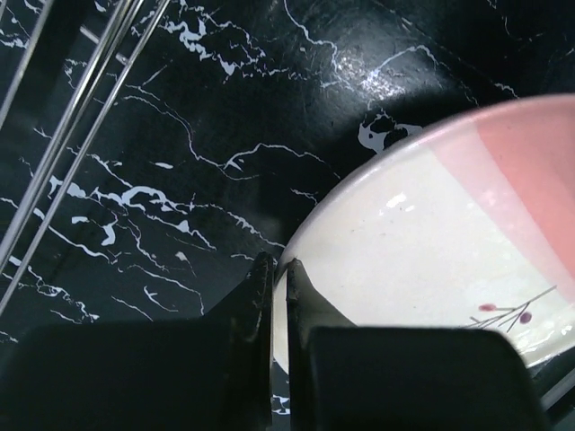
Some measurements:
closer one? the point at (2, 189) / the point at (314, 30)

the point at (314, 30)

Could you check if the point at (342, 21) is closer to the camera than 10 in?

yes

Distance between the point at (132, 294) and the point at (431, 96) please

8.8 in

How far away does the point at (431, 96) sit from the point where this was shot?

7.3 in

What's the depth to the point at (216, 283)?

9.2 in

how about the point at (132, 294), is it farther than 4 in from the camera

yes

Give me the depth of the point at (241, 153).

7.9 in

